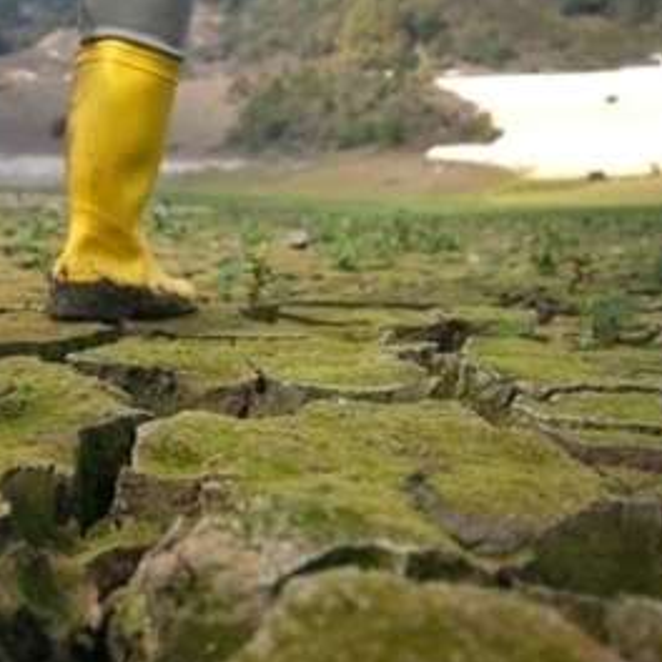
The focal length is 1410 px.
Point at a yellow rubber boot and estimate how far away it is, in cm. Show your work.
Position in the image: (116, 186)
Opposite edges: (109, 319), (121, 41)
Size in the image = sqrt((121 - 109)**2 + (319 - 41)**2) = 278 px
Real size ~ 33.3 cm
Depth = focal length * real size / size in the image = 1410 * 33.3 / 278 = 168.9 cm
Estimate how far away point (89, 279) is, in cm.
170.5
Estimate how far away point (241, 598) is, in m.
0.80
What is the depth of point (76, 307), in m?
1.73
